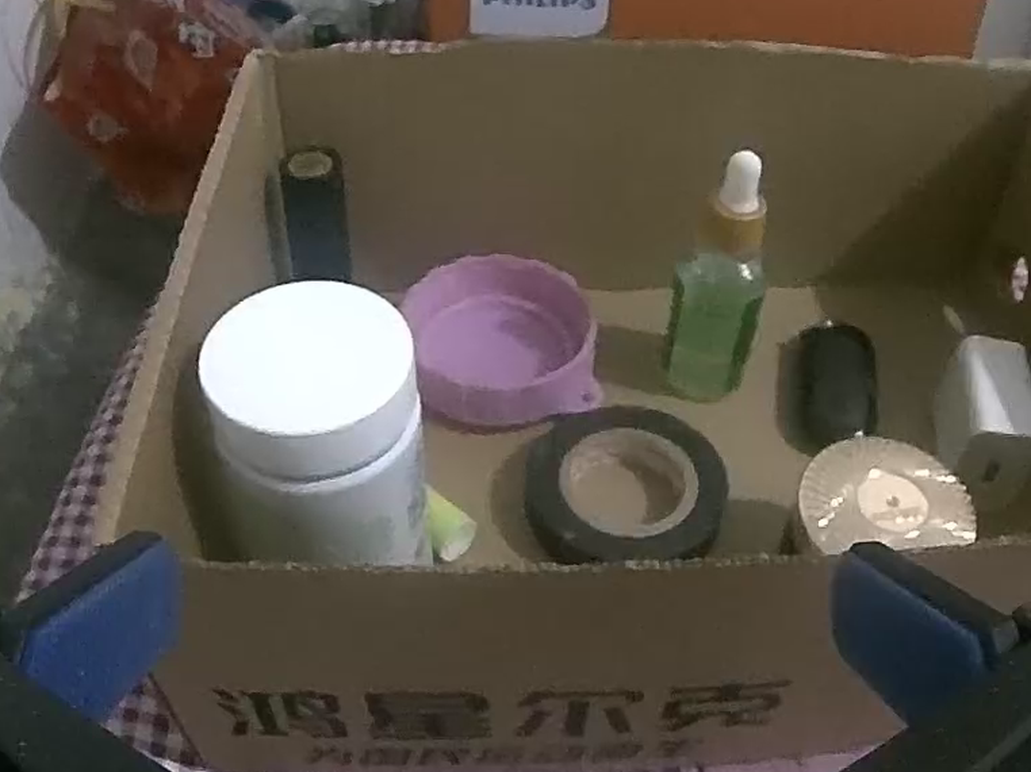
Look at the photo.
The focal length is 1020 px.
**Question:** If something moved straight from the lens to each object at the same pace, which trip, to the white-capped plastic jar at pixel <311, 391> or the green dropper bottle at pixel <717, 294>, would be slower?
**Answer:** the green dropper bottle

**Question:** Coming at the white-capped plastic jar at pixel <311, 391> from the same side as the green dropper bottle at pixel <717, 294>: is that the left or right in the camera image?
**Answer:** right

**Question:** If the image is turned a quarter turn counterclockwise, does the green dropper bottle at pixel <717, 294> end up lower or higher than the white-capped plastic jar at pixel <311, 391>?
**Answer:** higher

